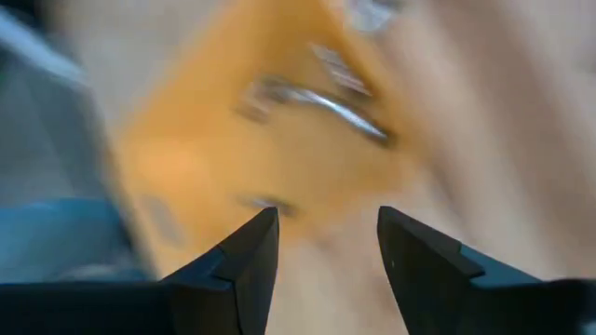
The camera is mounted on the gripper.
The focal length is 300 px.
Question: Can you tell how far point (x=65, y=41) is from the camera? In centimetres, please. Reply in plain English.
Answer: The camera is separated from point (x=65, y=41) by 36.8cm.

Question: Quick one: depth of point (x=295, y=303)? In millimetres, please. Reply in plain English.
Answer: Point (x=295, y=303) has a depth from the camera of 270mm.

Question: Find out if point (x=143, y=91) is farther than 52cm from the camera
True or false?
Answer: false

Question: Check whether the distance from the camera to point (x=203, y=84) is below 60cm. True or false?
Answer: true

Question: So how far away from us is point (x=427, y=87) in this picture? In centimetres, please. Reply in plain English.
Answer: The distance between the lens and point (x=427, y=87) is 20.6cm.

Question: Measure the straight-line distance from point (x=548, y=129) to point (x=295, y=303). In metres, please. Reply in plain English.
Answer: distance from point (x=548, y=129) to point (x=295, y=303) is roughly 0.230m

